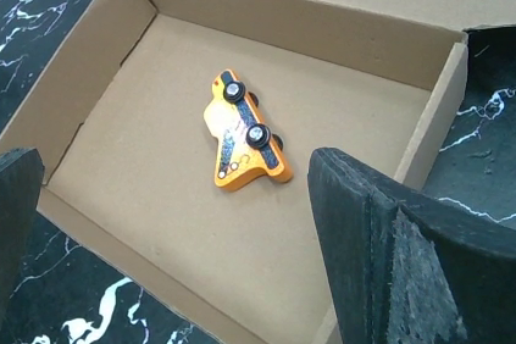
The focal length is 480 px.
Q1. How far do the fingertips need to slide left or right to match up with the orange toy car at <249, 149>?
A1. Estimate: 43 mm to the right.

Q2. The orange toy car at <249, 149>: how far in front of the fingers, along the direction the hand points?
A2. Something like 90 mm.

